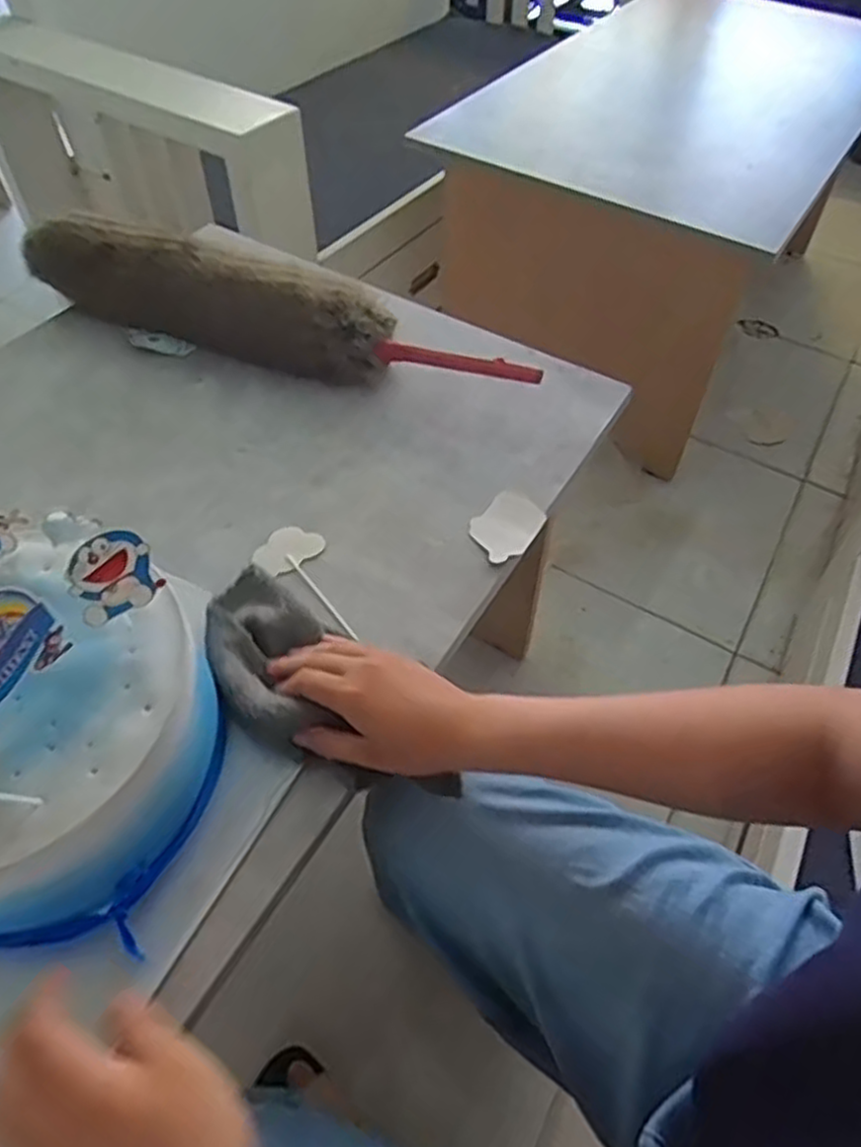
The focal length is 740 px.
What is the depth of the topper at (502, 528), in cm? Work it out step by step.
Edges: (488, 562), (542, 510)
Actual span: about 6.0 cm
Span in pixels = sqrt((542 - 488)^2 + (562 - 510)^2) = 75 px
Depth = focal length * actual span / span in pixels = 740 * 6.0 / 75 = 59.2 cm
